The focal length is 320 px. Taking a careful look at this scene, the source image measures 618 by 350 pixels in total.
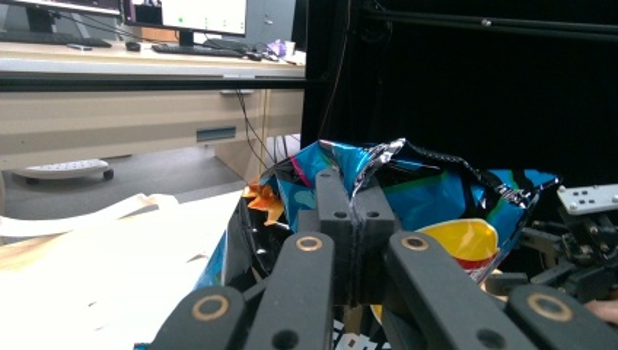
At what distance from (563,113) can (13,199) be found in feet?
7.51

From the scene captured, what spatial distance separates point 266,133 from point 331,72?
516mm

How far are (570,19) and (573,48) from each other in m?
0.09

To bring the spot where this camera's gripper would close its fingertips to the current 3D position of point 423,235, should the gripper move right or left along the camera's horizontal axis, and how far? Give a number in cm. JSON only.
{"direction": "right", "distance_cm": 1.7}

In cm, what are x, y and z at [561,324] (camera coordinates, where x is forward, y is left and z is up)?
(5.0, -4.0, -2.4)

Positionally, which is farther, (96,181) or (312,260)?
(96,181)

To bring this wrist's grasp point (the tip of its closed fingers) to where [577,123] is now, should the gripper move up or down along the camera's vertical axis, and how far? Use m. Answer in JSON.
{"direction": "up", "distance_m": 0.175}

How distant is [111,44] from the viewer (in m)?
1.40

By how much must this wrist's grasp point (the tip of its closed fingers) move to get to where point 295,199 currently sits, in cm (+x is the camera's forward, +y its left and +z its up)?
(3.0, 1.6, -0.3)

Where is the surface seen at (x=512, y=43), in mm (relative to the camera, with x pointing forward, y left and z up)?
(1078, -697, 455)

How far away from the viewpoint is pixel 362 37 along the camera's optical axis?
4.726ft

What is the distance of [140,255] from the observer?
0.39m

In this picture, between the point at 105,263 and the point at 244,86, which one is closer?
the point at 105,263

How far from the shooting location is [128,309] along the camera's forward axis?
0.35 m

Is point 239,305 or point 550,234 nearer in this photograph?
point 239,305

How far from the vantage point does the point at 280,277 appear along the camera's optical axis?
6.1 centimetres

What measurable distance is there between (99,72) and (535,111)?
151.6 centimetres

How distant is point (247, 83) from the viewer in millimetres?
1296

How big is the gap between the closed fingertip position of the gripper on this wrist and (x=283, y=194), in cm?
4.4

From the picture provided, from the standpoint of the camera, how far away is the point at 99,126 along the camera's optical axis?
1.29 meters

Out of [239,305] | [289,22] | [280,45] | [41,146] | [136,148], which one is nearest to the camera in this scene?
[239,305]

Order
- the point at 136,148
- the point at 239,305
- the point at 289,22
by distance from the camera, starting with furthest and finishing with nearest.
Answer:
the point at 289,22 > the point at 136,148 > the point at 239,305

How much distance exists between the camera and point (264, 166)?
1.84 metres

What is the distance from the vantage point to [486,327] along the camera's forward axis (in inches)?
1.92

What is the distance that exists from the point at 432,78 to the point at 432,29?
19.0cm

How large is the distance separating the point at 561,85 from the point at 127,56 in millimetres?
1541

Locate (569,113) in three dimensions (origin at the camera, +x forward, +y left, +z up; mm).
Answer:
(1017, -842, 202)
